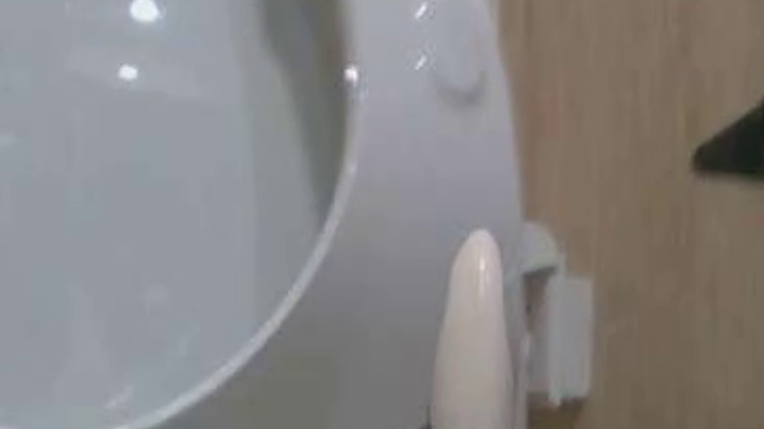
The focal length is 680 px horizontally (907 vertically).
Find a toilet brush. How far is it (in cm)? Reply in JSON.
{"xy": [470, 375], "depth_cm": 17.6}
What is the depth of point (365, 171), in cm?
26.9
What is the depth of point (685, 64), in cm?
59.6
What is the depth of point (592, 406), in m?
0.655
